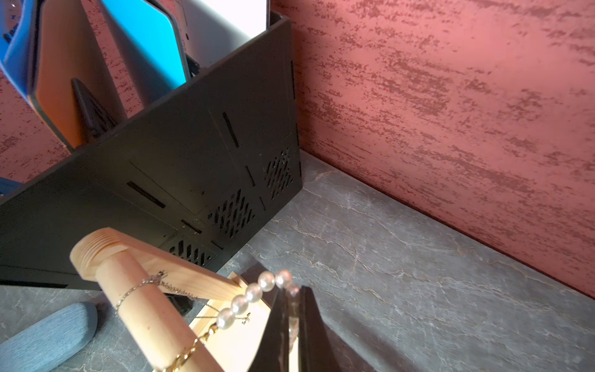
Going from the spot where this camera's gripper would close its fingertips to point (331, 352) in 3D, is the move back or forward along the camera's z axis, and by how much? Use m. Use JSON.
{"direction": "back", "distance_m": 0.033}

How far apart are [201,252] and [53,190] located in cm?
17.9

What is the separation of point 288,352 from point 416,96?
0.268 metres

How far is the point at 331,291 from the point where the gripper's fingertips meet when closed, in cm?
25.1

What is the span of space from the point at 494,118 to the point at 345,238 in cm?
23.6

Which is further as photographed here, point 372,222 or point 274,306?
point 372,222

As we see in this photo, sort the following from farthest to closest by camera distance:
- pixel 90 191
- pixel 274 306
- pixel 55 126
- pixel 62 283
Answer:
pixel 62 283 → pixel 90 191 → pixel 55 126 → pixel 274 306

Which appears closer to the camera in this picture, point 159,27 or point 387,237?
point 159,27

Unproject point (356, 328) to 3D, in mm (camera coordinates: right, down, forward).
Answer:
(89, 192, 292)

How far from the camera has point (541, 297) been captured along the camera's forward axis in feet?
0.958

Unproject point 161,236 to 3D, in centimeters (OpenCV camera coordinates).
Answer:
(-12.7, 4.9, 20.0)

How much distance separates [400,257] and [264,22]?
1.126 feet

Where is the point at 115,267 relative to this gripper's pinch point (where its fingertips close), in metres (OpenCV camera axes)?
(-0.094, -0.009, 0.014)

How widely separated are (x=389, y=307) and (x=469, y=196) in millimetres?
187

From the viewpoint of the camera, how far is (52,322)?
0.292m

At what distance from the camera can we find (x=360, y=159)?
38.0 cm

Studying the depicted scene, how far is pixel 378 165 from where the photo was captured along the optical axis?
363 mm

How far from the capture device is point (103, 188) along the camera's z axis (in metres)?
0.134

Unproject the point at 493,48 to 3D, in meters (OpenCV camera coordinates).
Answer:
(0.168, -0.105, 0.175)

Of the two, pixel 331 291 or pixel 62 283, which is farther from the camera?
pixel 331 291

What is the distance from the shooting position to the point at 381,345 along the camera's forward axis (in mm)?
281

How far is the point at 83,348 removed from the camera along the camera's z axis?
0.306 m

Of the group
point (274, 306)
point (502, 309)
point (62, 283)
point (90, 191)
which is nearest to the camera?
point (274, 306)

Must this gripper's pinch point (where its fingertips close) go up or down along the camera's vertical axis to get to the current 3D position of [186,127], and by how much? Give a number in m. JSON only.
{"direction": "up", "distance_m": 0.088}

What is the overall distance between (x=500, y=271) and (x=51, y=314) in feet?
2.164

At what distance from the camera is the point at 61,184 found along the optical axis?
116mm

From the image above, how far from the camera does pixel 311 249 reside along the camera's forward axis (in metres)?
0.348
